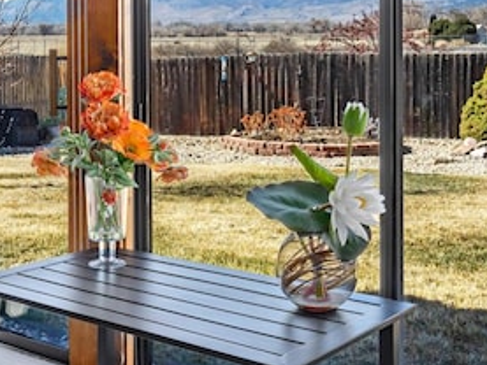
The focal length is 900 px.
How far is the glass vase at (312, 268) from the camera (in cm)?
215.0
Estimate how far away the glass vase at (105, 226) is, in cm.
261.9
